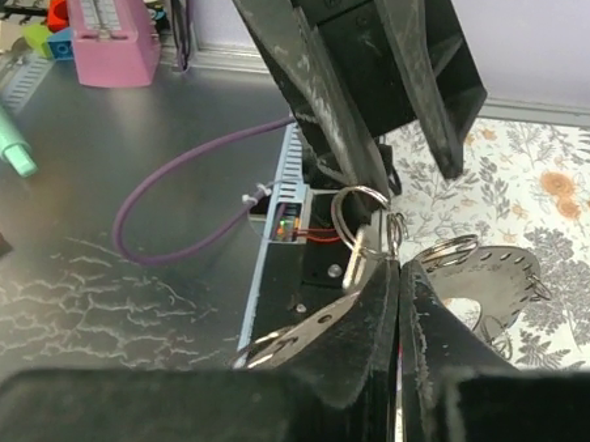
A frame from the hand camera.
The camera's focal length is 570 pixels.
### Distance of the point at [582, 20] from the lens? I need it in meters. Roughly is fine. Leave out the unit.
0.73

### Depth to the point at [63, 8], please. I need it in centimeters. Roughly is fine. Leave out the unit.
90

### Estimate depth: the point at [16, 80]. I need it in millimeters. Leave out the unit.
829

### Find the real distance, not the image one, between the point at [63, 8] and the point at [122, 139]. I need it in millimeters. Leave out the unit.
293

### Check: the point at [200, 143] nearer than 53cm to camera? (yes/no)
no

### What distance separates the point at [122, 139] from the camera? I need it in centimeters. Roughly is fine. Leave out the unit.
75

